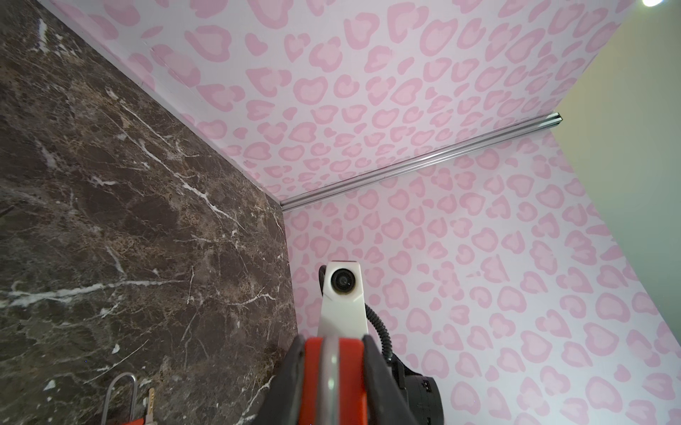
Camera distance of the spot at 440,18?
(a) 0.434 m
(b) 0.186 m
(c) 0.284 m
Answer: a
Tell me the distance from the camera to the spot at 397,385.
(a) 0.195 m
(b) 0.345 m
Answer: a
what is distance of the spot at 278,190 to the camera
(a) 0.435 m
(b) 0.230 m
(c) 0.122 m
(d) 0.821 m
Answer: d
which one closer to camera, the spot at 143,261 or the spot at 324,126?
(a) the spot at 324,126
(b) the spot at 143,261
Answer: b
The spot at 71,410 or the spot at 314,354, farther from camera?
(a) the spot at 314,354
(b) the spot at 71,410
Answer: b
